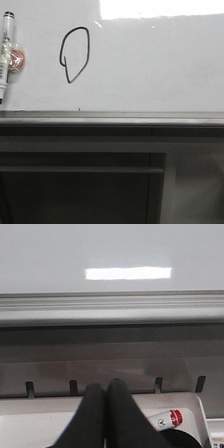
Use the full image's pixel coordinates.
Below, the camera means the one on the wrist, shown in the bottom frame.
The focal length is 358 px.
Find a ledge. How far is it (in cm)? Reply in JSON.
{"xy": [104, 308], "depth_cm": 23.2}
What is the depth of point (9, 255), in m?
0.227
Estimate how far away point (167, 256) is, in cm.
23.1
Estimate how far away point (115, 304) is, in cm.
23.2
